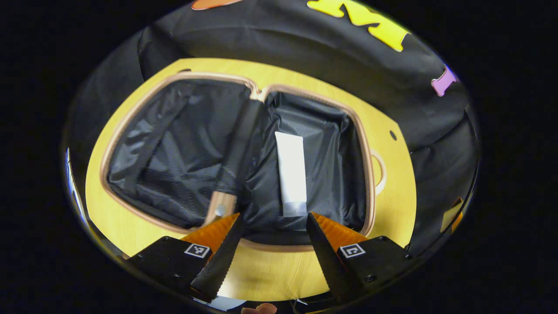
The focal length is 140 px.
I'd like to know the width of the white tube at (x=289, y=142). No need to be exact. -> Roughly 4cm
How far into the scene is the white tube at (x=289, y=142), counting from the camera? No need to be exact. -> Roughly 25cm
